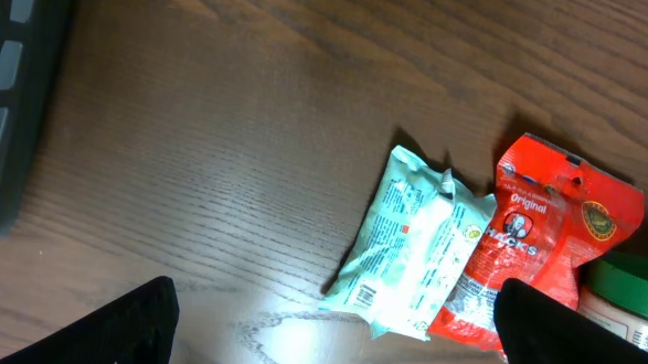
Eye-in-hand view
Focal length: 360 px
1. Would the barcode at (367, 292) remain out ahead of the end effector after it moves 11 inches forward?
no
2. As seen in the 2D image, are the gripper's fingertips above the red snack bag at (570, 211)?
No.
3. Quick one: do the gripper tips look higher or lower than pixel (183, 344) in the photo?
In the photo, the gripper tips appear higher than pixel (183, 344).
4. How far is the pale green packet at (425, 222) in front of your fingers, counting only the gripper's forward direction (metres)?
0.13 metres ahead.
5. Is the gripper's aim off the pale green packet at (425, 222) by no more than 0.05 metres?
no
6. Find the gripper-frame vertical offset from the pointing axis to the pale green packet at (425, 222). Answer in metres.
It's 0.06 metres down in the gripper's frame.
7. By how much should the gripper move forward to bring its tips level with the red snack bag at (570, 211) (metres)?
Around 0.13 metres forward.
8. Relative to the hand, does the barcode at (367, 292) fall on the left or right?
Right, that's it.
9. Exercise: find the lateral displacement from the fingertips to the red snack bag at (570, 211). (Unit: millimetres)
My estimate is 157 millimetres right.
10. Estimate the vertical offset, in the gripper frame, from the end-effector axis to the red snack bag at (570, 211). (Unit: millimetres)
You'd move 56 millimetres down.
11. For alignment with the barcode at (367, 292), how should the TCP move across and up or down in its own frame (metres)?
Move the gripper 0.02 metres right and 0.11 metres down.
